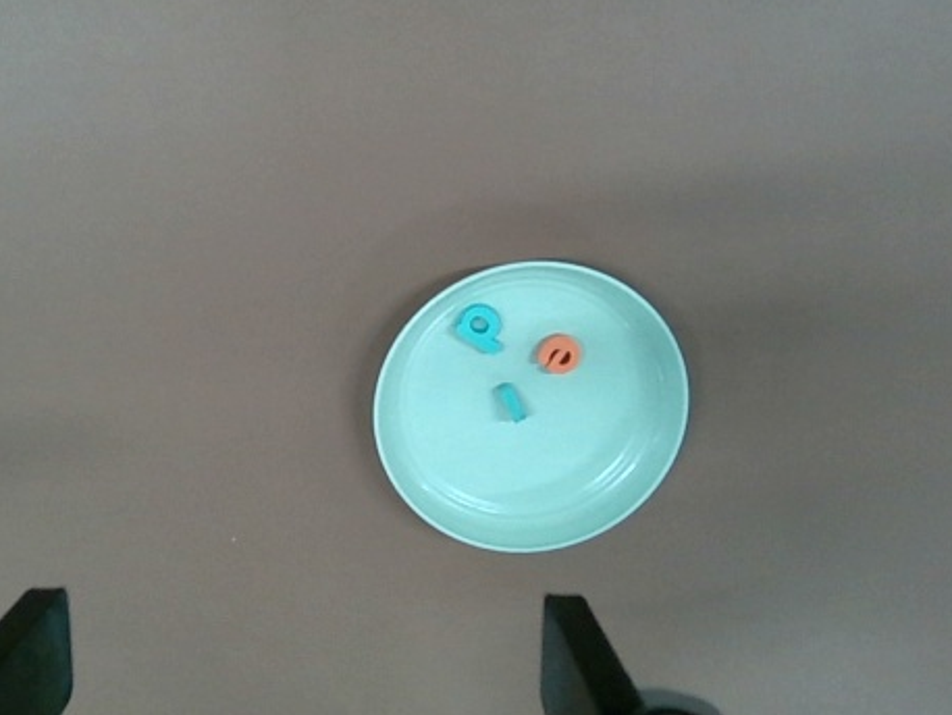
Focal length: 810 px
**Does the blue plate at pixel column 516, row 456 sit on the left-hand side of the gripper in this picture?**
No

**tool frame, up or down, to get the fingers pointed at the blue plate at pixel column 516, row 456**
Down

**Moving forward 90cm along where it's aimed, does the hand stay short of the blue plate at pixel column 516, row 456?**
No

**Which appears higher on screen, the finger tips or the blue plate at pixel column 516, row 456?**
The blue plate at pixel column 516, row 456

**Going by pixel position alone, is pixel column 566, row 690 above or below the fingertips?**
Below

